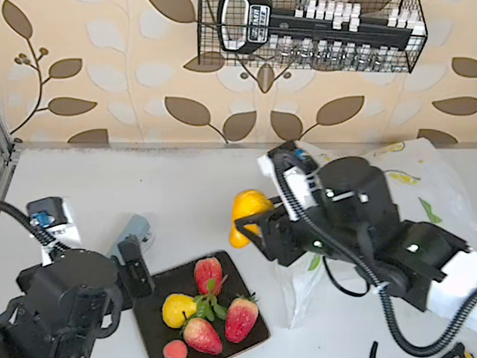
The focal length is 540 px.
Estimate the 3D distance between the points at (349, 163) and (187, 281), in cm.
47.5
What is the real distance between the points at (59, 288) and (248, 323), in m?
0.509
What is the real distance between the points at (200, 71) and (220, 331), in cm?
52.2
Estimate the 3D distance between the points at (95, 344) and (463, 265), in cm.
36.6
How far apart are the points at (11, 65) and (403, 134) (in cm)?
86.0
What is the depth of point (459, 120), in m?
1.213
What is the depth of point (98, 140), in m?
1.253
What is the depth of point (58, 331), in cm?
46.2
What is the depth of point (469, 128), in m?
1.221
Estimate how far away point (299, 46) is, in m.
0.893
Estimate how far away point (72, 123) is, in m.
1.220
